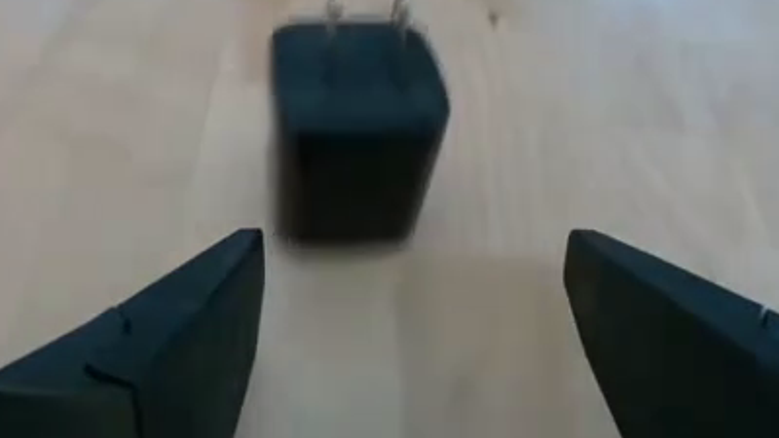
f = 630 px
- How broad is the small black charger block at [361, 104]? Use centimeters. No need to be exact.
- 3 cm
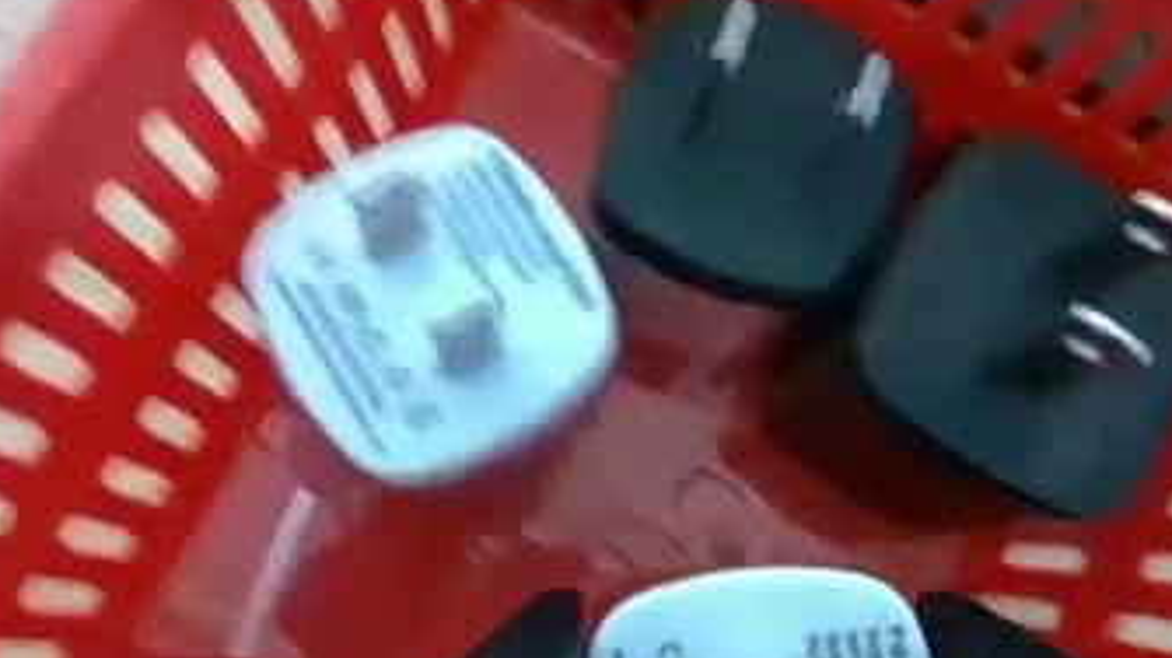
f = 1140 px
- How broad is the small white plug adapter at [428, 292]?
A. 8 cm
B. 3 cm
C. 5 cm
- B.
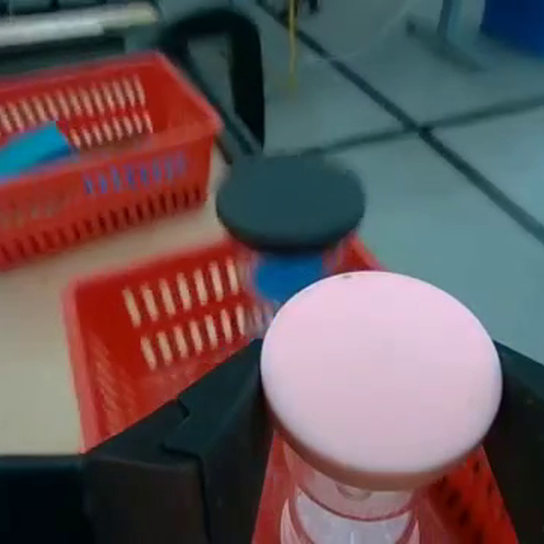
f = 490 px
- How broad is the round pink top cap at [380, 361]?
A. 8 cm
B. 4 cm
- B.
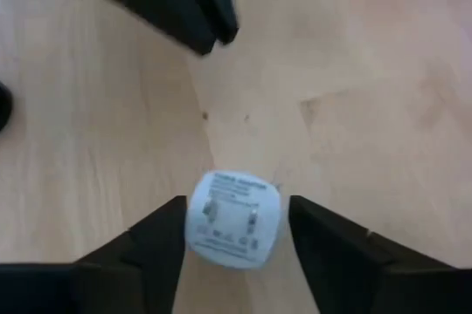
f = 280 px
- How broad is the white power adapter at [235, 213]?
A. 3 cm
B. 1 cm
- A.
